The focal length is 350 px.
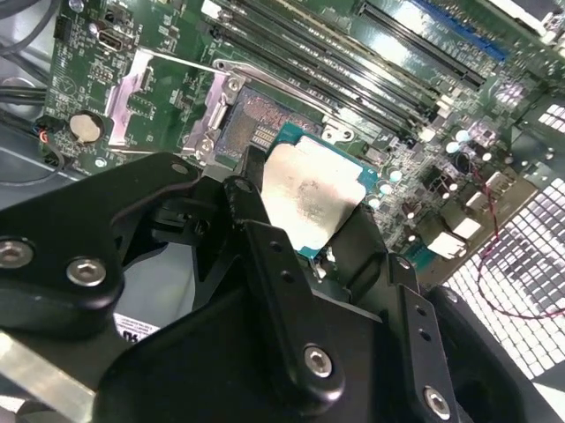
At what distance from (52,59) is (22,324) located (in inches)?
8.86

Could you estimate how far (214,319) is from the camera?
0.069 meters

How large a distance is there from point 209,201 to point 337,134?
0.499ft

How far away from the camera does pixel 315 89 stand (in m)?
0.225

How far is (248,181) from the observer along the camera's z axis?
0.383ft

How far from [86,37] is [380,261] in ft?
0.712

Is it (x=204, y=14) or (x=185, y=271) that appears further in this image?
(x=185, y=271)

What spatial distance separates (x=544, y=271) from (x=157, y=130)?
257 millimetres

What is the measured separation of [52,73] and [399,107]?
8.92 inches

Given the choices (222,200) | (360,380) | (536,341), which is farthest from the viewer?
(536,341)

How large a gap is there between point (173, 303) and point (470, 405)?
0.173m

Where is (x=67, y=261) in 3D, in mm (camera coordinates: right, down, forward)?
(-37, 9, 60)

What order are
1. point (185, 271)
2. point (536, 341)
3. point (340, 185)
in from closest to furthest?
1. point (340, 185)
2. point (536, 341)
3. point (185, 271)

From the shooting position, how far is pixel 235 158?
249mm

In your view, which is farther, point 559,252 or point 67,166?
point 67,166

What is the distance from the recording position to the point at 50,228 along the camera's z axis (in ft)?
0.211

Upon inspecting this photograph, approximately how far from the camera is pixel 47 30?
222mm

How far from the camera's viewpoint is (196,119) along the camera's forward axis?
0.238 meters

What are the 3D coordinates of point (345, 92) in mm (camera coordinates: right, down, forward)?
(42, -76, 225)

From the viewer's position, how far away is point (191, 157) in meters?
0.252

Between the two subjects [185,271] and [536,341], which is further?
[185,271]

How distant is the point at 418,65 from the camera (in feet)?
0.706

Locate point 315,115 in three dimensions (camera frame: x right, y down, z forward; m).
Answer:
(0.023, -0.063, 0.234)
